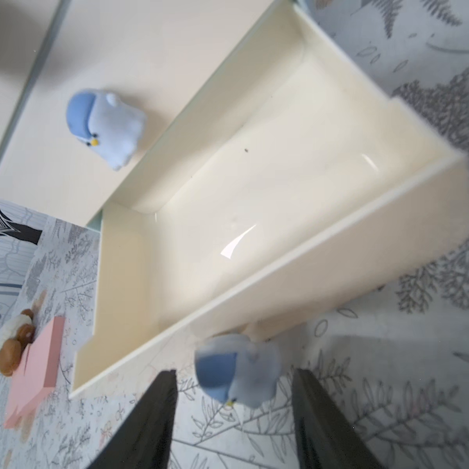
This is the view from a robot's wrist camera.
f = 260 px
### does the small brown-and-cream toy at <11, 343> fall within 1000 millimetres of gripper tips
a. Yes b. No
a

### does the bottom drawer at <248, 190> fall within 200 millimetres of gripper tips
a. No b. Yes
b

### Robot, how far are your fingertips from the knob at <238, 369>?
11 millimetres

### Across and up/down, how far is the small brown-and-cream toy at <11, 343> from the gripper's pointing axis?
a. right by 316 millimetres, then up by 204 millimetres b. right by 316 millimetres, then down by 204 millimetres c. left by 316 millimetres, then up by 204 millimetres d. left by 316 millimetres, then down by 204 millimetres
d

